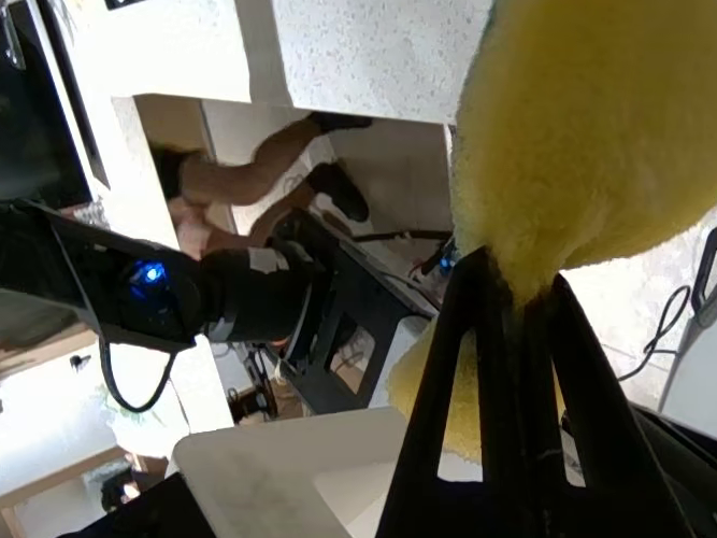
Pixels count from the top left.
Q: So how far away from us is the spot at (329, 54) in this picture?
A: about 0.494m
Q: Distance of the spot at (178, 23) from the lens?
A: about 0.751m
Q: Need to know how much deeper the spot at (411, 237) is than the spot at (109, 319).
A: about 1.738m
